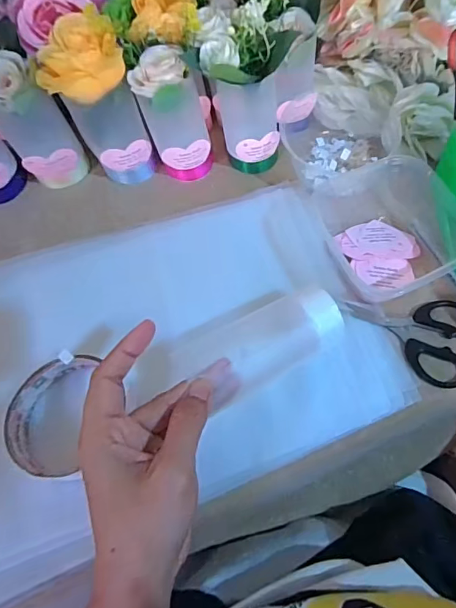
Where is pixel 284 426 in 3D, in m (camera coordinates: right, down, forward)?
(0.048, 0.088, 0.359)

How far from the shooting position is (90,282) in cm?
43.1

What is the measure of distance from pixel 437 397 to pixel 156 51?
1.169 ft

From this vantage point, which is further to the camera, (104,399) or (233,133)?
(233,133)

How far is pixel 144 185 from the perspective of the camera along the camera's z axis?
1.563 feet

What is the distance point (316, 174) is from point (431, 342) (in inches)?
7.88

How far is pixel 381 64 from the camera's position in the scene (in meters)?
0.439

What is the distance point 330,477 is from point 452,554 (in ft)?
0.381

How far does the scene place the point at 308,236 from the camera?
0.417 metres

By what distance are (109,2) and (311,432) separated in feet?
1.255

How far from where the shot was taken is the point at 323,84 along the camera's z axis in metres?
0.452

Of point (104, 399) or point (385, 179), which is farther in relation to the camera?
point (385, 179)

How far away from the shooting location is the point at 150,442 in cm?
30.6

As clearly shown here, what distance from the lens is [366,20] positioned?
41.0 cm

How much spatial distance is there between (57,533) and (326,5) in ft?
1.670

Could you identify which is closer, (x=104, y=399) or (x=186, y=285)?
(x=104, y=399)

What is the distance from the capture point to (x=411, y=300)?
1.252 feet

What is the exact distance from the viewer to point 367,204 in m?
0.427

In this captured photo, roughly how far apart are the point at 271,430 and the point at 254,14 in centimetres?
31.9

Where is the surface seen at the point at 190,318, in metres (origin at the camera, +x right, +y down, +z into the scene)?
(-0.025, 0.008, 0.406)

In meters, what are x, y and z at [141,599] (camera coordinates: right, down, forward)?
(-0.038, 0.145, 0.268)
